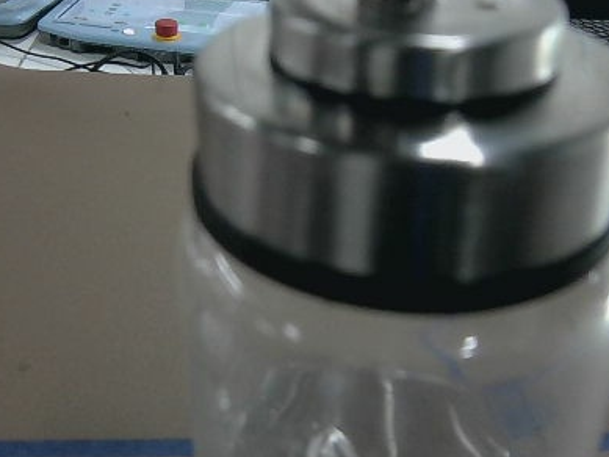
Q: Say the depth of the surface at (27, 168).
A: 51.4 centimeters
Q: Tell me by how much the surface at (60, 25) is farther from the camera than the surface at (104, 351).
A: 52.8 centimeters
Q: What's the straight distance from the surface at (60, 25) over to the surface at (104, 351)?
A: 65.4 centimeters
